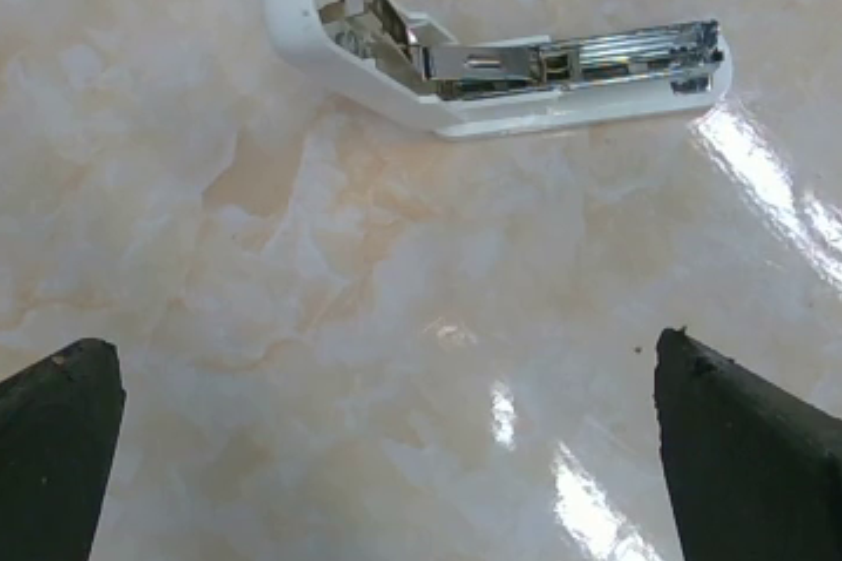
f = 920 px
Operator: In order to align with the white stapler at (493, 66), should the arm translate left or right?
Robot: Right
Operator: Ignoring left-right and up-down, how far ahead of the fingers along the gripper's pointing direction is the white stapler at (493, 66)?
Robot: 0.146 meters
